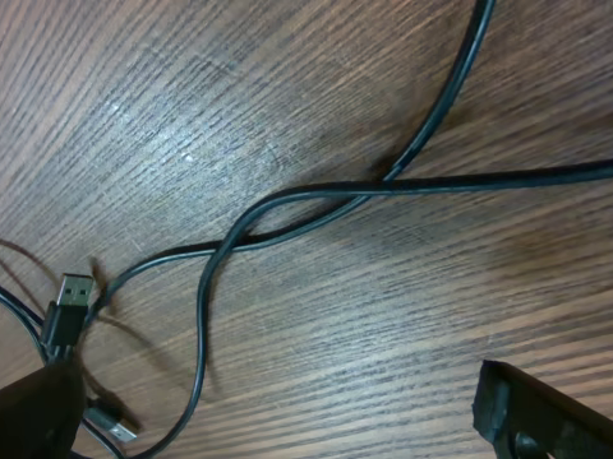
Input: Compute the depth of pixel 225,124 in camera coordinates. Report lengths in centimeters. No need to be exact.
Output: 12 cm.
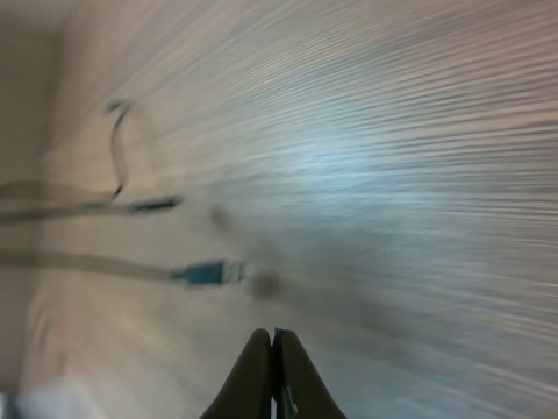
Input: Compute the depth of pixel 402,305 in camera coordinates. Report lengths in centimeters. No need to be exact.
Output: 17 cm.
